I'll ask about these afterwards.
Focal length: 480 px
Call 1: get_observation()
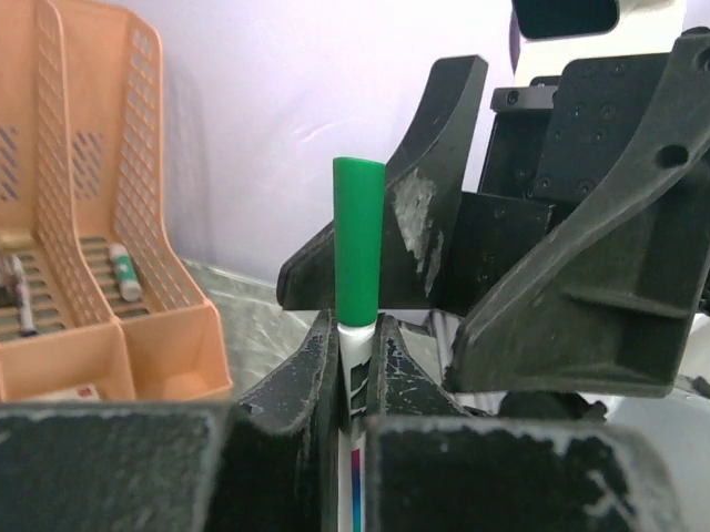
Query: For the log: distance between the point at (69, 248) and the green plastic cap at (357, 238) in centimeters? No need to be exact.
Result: 46
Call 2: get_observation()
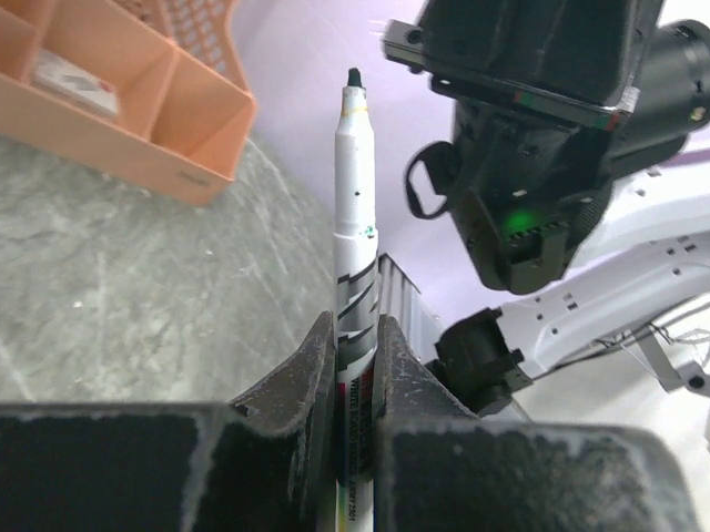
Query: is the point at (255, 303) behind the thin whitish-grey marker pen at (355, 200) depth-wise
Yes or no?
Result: yes
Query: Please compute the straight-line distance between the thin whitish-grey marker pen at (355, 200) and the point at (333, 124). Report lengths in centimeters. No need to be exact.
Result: 60
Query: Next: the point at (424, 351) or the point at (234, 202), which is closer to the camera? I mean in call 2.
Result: point at (234, 202)
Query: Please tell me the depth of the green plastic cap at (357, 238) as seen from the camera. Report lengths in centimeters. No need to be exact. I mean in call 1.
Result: 11
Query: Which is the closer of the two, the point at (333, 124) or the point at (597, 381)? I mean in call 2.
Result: point at (333, 124)
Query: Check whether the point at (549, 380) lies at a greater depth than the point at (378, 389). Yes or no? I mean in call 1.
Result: yes
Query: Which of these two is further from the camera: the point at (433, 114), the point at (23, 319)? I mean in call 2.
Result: point at (433, 114)
